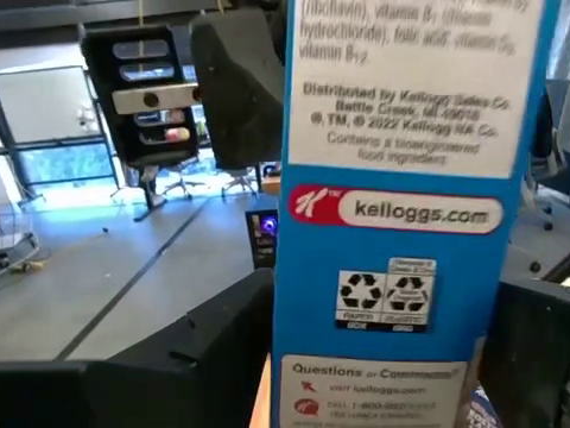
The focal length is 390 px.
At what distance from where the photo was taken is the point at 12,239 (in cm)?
361.7

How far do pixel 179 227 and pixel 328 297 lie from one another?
153.81 inches

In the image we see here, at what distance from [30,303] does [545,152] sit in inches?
142.79

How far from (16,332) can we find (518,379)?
10.064 ft

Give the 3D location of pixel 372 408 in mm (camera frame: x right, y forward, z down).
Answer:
(19, 81, 42)

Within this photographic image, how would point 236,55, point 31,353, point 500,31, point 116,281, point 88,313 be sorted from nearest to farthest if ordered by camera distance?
point 500,31 < point 236,55 < point 31,353 < point 88,313 < point 116,281

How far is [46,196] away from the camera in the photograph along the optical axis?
4.745 meters

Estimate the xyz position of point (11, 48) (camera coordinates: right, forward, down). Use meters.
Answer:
(-2.901, 4.378, -1.766)

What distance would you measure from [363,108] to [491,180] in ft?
0.084

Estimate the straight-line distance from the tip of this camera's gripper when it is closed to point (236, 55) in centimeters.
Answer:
10.3

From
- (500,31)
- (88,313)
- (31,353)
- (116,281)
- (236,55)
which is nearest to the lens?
(500,31)

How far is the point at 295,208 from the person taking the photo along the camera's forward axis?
7.1cm

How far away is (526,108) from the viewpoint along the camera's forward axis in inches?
2.40

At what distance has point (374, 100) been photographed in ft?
0.210

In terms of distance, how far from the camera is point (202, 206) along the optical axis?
14.390 ft

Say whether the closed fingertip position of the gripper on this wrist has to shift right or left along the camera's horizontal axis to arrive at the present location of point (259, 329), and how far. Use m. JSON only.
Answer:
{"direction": "left", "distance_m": 0.026}

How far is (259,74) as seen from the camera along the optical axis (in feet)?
0.511

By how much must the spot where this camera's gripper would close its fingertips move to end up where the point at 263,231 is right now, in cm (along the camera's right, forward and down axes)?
(-16.4, 255.0, 9.8)

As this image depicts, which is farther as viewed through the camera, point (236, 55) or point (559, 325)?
point (236, 55)

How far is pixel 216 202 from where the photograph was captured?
441.7 cm

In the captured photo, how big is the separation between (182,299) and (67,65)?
130.29 inches

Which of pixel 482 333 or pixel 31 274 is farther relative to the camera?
pixel 31 274

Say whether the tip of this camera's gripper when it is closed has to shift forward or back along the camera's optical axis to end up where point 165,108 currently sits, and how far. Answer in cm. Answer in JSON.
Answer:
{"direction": "forward", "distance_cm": 7.1}

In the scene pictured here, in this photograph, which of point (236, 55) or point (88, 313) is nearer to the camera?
point (236, 55)

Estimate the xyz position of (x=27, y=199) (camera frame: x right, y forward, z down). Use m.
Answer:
(-2.918, 4.655, -0.168)

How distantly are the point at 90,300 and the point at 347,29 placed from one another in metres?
3.070

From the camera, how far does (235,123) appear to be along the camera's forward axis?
0.546 feet
